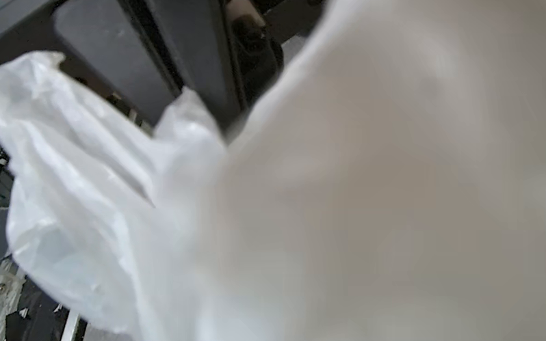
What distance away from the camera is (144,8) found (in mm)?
122

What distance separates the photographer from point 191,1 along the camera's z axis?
0.114m

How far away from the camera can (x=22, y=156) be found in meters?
0.105

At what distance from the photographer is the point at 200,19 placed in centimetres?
11.3
